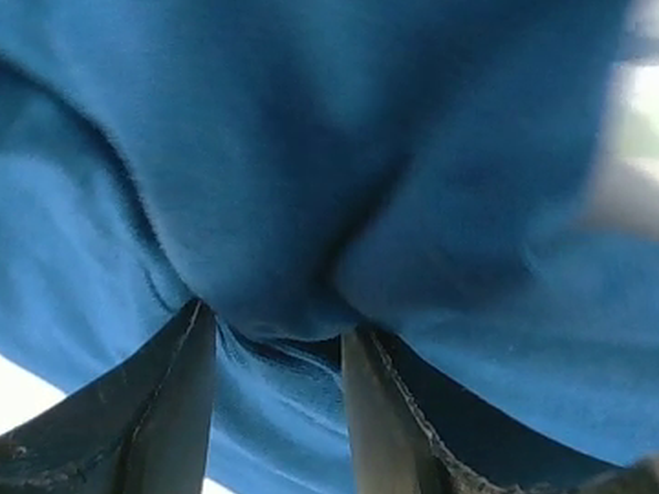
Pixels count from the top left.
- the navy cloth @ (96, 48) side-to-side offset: Left: 26 millimetres.
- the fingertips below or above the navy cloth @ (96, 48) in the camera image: Below.
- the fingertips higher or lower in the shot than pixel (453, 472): Higher.
